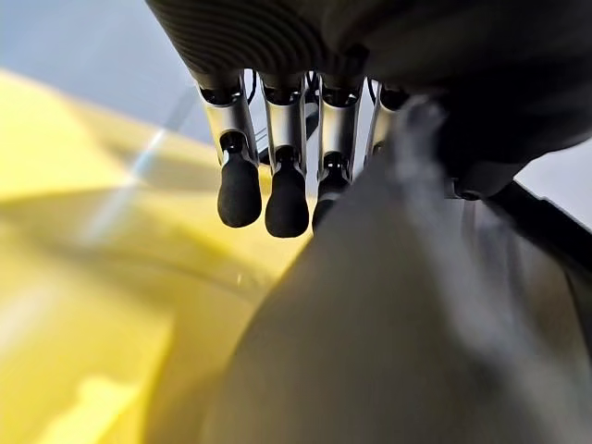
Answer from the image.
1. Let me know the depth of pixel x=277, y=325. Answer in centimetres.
about 11.7 cm
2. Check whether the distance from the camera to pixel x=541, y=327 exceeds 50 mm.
yes
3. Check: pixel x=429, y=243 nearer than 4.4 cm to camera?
no
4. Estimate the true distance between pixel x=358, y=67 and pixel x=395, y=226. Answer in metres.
about 0.052 m
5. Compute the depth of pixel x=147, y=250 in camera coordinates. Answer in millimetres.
about 209 mm
